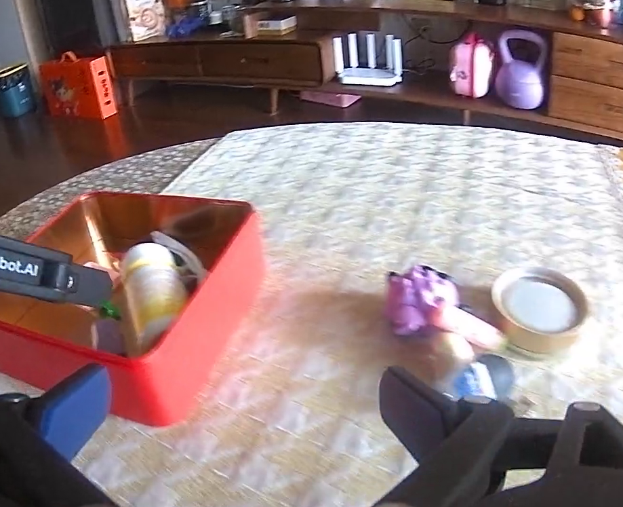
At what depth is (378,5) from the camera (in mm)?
1645

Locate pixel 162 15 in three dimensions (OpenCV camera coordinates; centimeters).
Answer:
(-69.6, -116.0, 218.9)

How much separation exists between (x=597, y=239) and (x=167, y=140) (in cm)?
180.9

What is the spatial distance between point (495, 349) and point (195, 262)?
0.771 feet

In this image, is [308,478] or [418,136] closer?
[308,478]

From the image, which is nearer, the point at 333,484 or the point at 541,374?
the point at 333,484

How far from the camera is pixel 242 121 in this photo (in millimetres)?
2033

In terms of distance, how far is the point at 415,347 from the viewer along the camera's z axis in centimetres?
34.6

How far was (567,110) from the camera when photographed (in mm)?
1477

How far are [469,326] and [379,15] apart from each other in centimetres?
174.5

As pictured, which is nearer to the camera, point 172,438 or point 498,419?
point 498,419

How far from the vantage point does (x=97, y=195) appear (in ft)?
1.45

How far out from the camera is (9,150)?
2.14 m

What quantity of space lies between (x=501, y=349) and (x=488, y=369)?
0.05 m

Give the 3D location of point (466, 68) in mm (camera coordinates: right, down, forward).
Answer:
(542, -623, 1591)

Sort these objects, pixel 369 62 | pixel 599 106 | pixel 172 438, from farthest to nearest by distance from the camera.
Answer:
pixel 369 62 > pixel 599 106 > pixel 172 438

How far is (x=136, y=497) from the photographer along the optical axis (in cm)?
25.7

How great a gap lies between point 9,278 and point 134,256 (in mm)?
220

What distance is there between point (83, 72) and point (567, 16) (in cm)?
212.9

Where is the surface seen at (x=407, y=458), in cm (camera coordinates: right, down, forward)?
(5.9, 11.8, 27.5)

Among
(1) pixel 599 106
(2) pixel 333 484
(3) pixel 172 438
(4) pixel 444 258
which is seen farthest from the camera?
(1) pixel 599 106

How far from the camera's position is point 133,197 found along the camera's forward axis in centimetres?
43.3

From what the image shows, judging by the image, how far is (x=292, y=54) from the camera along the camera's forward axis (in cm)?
183.6
